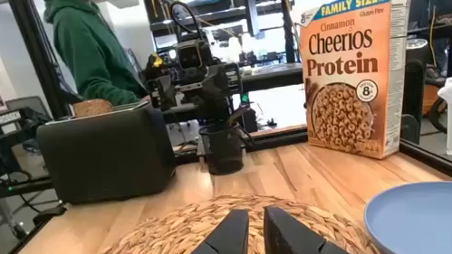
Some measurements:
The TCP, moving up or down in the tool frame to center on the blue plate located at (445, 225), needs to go 14.4 cm down.
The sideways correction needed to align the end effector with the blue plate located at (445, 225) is 26.0 cm right.
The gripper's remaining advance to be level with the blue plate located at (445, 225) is 21.9 cm.
